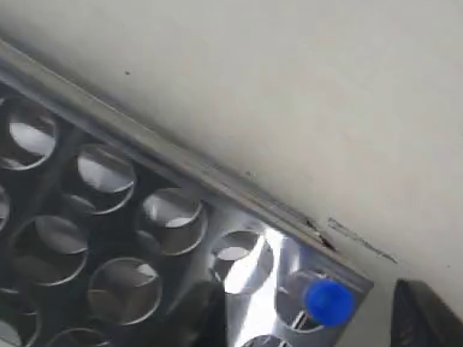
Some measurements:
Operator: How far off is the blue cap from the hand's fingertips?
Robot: approximately 0.046 m
